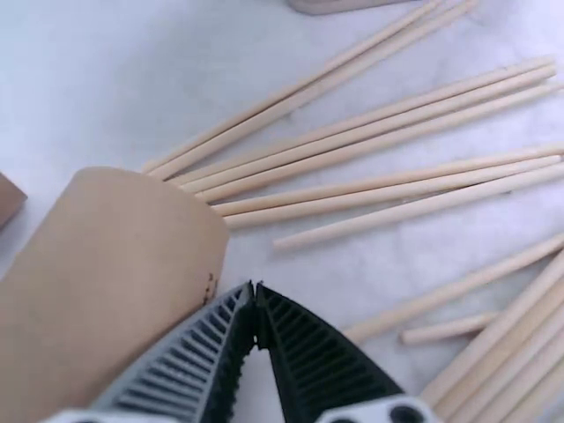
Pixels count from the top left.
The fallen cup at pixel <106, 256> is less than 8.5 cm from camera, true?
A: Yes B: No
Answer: B
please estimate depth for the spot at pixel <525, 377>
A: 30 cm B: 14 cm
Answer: B
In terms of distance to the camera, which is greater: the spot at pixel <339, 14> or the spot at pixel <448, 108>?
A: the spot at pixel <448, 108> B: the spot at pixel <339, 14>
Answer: B
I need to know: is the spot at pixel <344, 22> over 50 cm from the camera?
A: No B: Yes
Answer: A
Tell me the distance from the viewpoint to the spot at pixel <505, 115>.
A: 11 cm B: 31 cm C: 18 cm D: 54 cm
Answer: C
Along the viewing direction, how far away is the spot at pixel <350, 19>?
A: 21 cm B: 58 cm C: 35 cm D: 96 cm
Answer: A
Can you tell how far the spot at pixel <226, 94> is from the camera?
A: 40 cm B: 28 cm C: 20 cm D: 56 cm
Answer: C
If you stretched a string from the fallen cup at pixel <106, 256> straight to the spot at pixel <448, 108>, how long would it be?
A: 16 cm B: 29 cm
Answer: A
